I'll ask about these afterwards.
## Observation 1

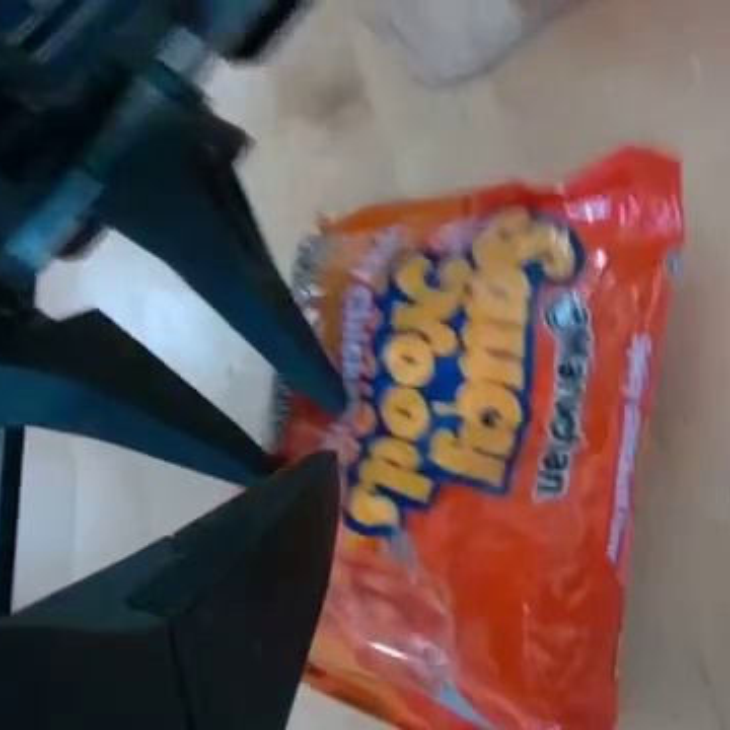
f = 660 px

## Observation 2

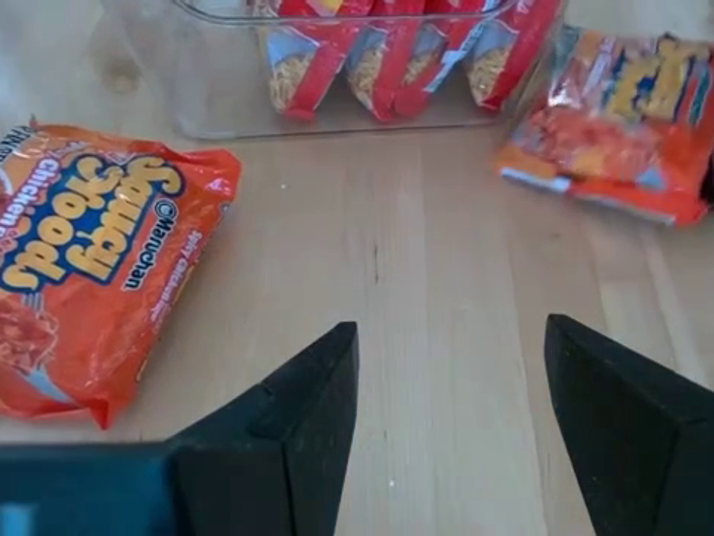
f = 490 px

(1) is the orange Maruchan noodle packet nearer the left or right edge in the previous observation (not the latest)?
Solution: right
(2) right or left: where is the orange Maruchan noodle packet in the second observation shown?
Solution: left
